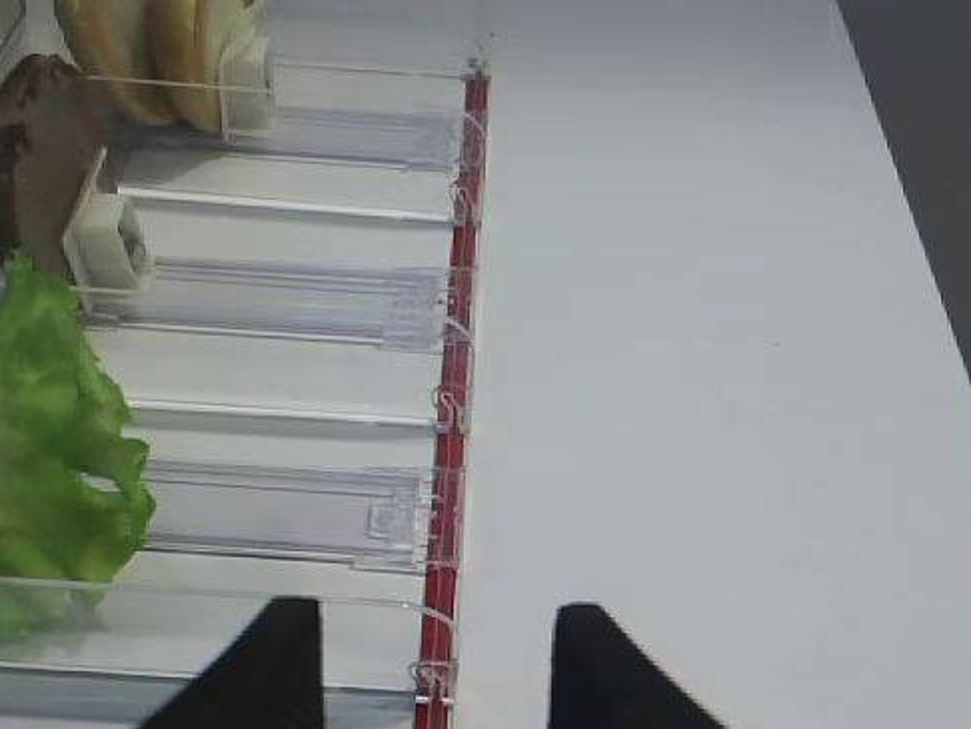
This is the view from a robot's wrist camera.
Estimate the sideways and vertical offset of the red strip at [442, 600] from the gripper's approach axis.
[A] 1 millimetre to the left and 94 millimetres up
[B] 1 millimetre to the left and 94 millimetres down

[B] 1 millimetre to the left and 94 millimetres down

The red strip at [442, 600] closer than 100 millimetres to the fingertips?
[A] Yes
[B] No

[B] No

